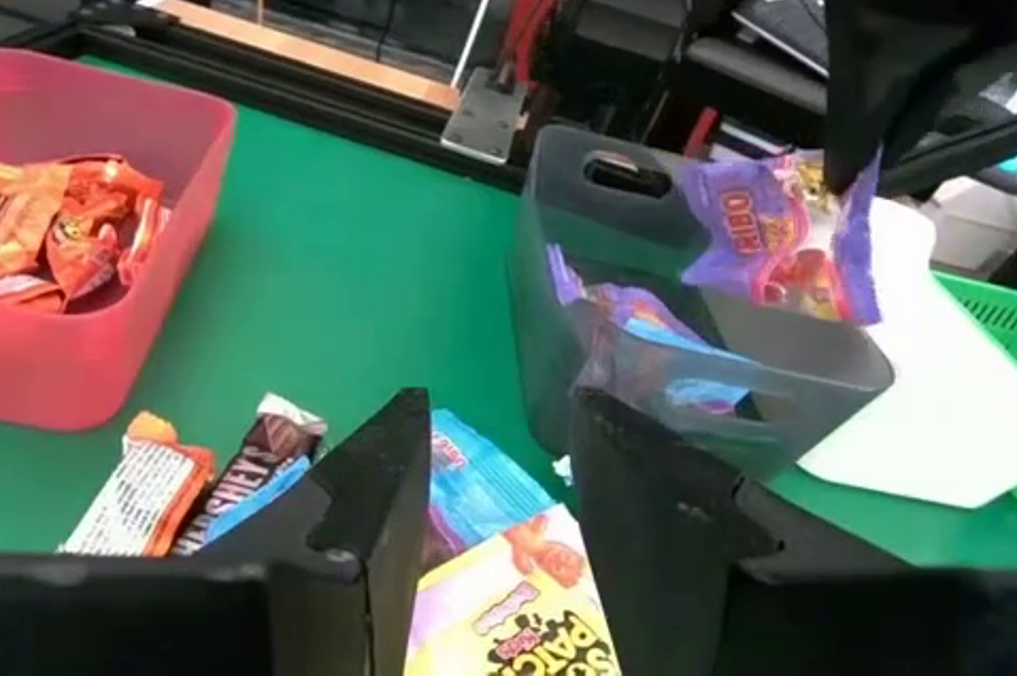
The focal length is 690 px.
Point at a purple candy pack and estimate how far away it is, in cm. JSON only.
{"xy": [784, 260], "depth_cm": 26.1}
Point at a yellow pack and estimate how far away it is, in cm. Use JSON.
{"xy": [509, 621], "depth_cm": 21.6}
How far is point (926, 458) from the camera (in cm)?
32.7
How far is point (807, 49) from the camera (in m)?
0.749
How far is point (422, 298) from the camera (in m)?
0.379
